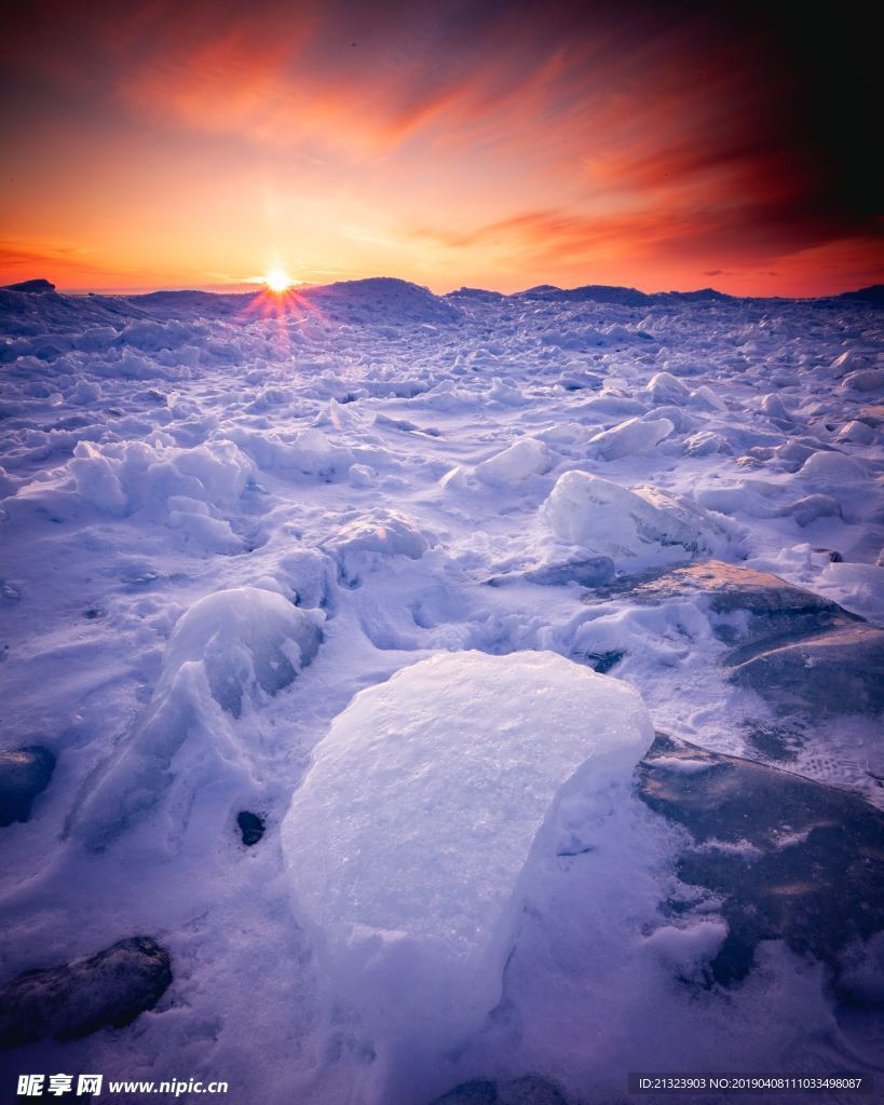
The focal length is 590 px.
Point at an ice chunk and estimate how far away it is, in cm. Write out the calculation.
Position in the image: (445, 828)
Edges: (344, 1000), (547, 652)
Size in the image = sqrt((547 - 344)^2 + (1000 - 652)^2) = 403 px
True size: about 55.0 cm
Distance = focal length * true size / size in the image = 590 * 55.0 / 403 = 80.5 cm
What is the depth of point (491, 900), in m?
0.703
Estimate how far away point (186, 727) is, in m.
1.057
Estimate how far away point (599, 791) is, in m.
0.879
